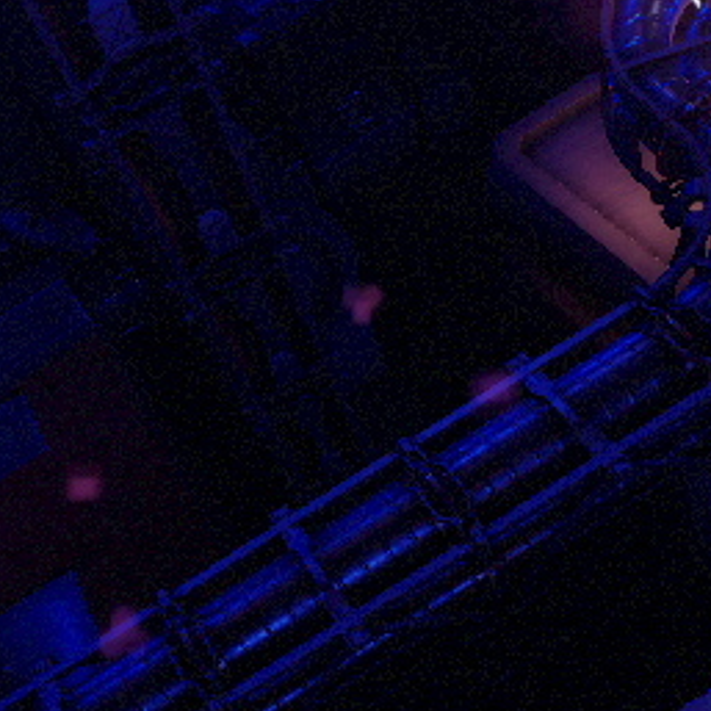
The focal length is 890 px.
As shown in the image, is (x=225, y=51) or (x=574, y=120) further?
(x=225, y=51)

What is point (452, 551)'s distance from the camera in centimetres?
1428

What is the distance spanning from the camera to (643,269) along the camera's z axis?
83.4 ft

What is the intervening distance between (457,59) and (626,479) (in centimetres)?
4997

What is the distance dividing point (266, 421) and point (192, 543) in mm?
5810

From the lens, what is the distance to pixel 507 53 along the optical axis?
55.4 m

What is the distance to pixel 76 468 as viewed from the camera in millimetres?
29848

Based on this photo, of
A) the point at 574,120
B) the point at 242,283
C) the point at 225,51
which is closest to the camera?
the point at 242,283

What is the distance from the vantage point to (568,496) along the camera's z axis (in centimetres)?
1555

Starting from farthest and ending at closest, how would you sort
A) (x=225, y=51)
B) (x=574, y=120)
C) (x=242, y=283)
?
(x=225, y=51)
(x=574, y=120)
(x=242, y=283)

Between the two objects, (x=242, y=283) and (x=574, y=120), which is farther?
(x=574, y=120)

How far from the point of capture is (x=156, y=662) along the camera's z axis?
14.4m

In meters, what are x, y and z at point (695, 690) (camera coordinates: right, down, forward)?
(10.55, 10.70, 28.29)

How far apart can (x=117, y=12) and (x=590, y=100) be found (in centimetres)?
1910

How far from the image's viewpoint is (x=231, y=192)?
1924cm

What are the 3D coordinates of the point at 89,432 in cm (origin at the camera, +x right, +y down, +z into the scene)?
(-962, 287, 3069)

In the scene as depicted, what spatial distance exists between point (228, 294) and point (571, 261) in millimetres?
11661

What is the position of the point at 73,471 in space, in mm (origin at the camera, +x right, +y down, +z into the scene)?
(-9978, 4149, 29796)

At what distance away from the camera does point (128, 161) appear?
1773cm

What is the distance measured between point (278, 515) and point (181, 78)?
8400 mm

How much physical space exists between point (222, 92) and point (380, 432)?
26.3 m

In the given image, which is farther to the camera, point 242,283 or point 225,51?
point 225,51

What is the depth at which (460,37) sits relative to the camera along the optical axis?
59449mm
